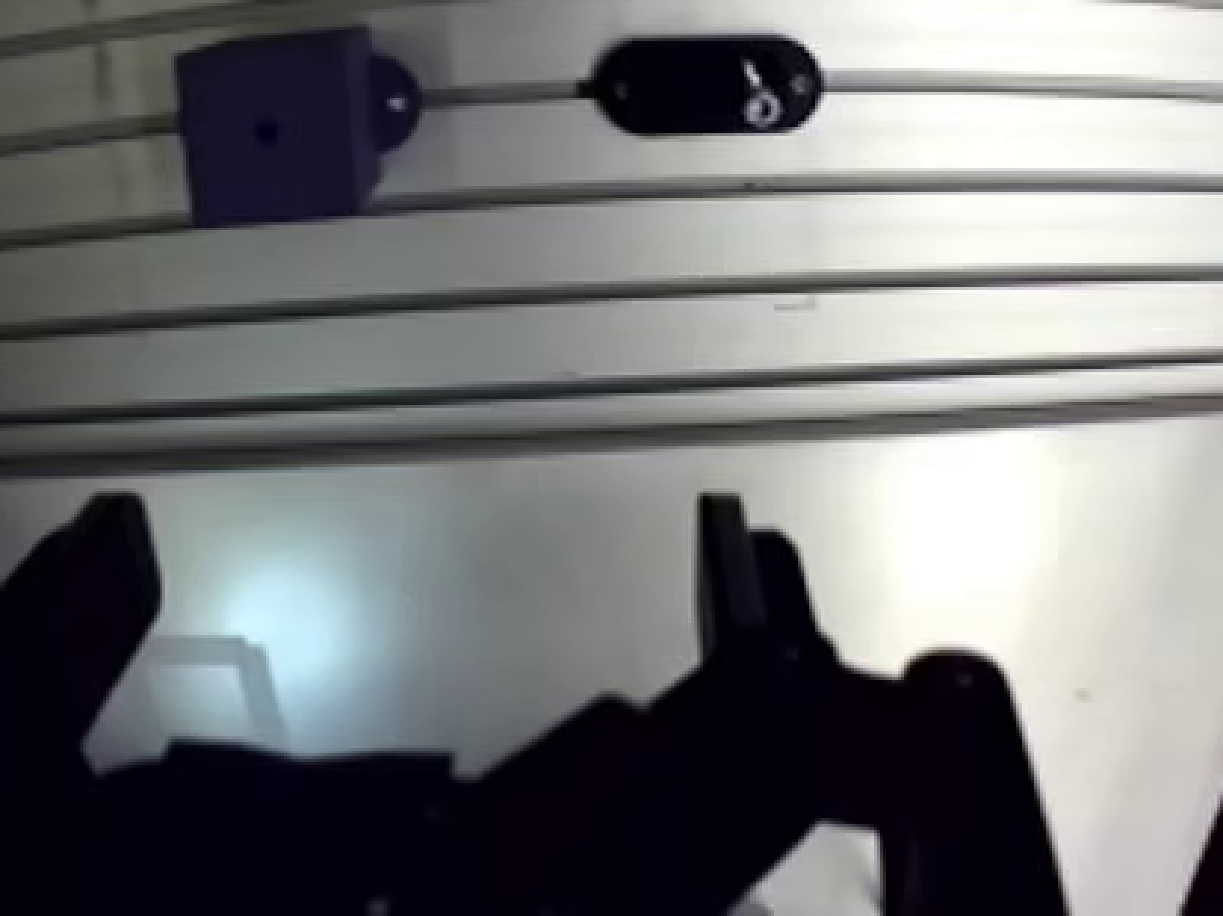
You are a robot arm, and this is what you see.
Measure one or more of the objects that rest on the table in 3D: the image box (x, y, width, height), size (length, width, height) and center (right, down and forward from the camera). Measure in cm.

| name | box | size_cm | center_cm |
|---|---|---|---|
| black oval plate | [585, 35, 239, 101] | [10.7, 4.3, 4.9] | [4.4, -16.4, 48.6] |

